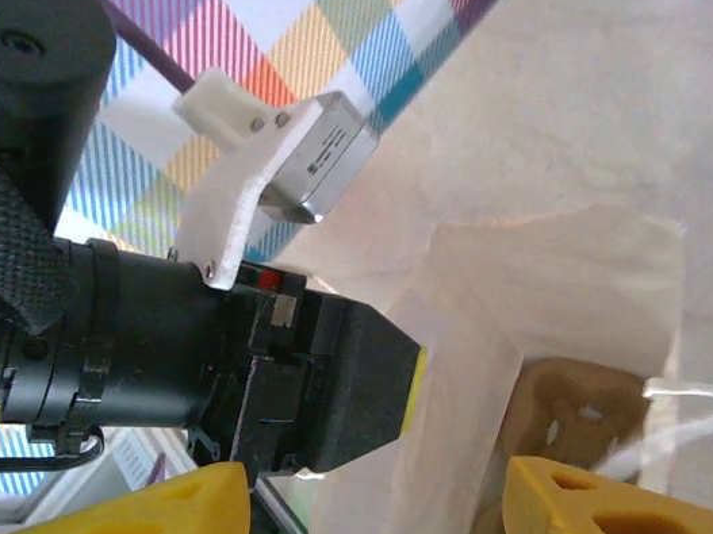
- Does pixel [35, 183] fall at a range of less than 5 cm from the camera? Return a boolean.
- false
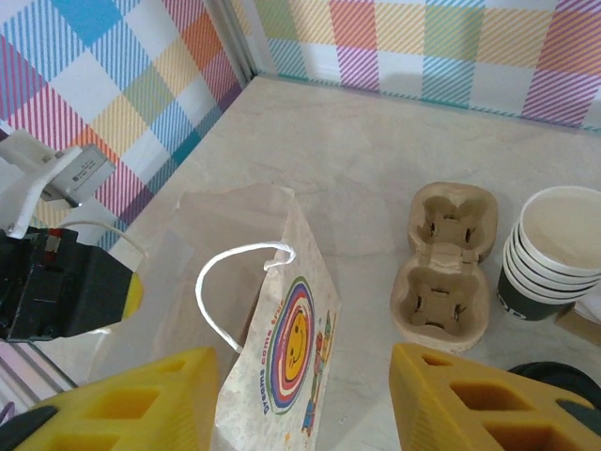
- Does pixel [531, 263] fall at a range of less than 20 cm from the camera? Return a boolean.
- false
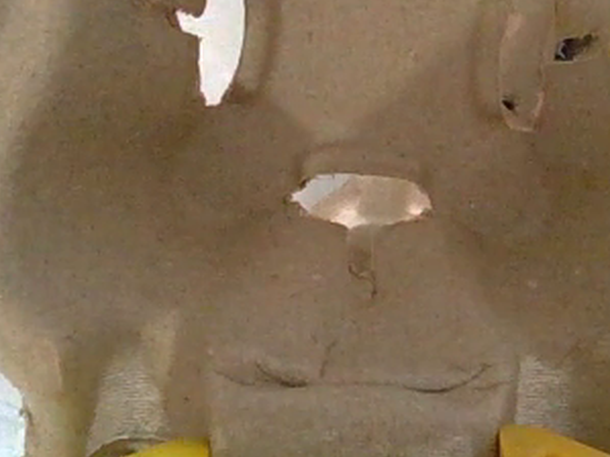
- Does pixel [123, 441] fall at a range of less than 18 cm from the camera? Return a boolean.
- true
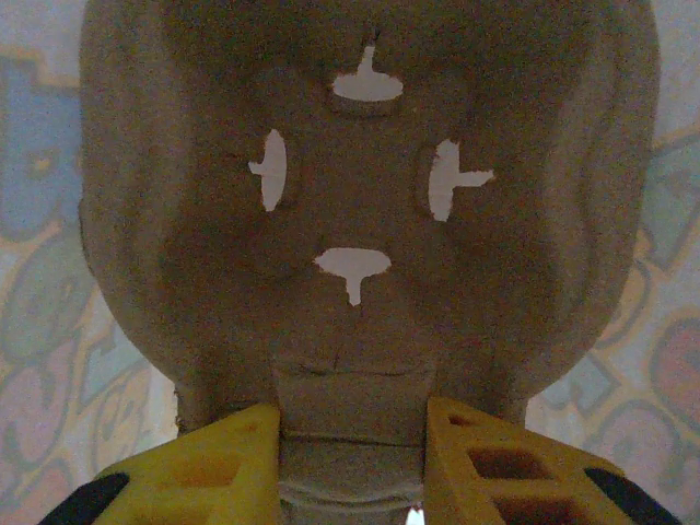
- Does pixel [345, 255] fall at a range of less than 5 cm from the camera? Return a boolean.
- false
